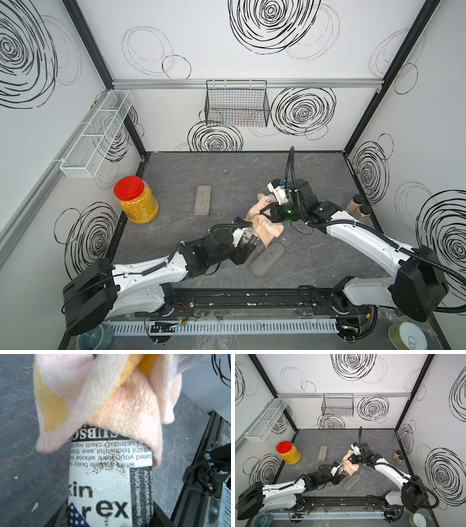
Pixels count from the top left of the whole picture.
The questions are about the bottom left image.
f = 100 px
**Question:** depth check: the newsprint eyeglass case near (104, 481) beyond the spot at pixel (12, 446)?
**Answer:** Nope.

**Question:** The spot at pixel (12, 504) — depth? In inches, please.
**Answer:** Its depth is about 6 inches.

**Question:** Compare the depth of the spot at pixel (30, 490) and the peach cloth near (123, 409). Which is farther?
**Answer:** The spot at pixel (30, 490) is farther.

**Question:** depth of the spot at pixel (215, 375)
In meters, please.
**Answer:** Roughly 0.45 meters.

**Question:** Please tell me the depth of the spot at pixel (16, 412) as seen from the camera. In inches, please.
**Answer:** About 8 inches from the camera.

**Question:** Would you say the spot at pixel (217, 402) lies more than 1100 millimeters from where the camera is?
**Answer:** Nope.

